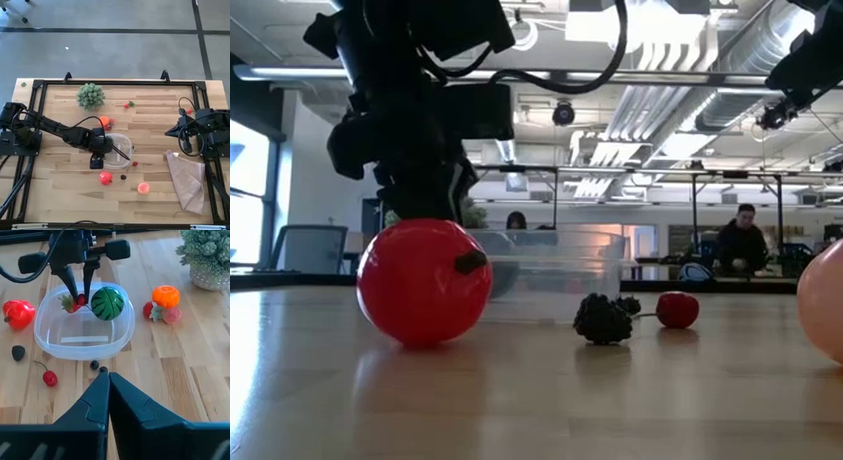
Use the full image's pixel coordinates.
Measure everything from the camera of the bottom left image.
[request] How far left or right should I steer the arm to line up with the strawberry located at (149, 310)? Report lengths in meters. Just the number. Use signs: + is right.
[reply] 0.104
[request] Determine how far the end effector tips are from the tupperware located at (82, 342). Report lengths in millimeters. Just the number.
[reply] 285
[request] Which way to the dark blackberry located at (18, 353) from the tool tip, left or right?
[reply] left
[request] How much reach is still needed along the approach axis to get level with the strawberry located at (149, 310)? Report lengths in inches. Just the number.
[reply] 12.3
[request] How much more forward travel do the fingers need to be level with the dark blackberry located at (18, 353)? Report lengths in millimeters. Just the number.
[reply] 245
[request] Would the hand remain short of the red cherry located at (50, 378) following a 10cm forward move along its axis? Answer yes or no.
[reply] Yes
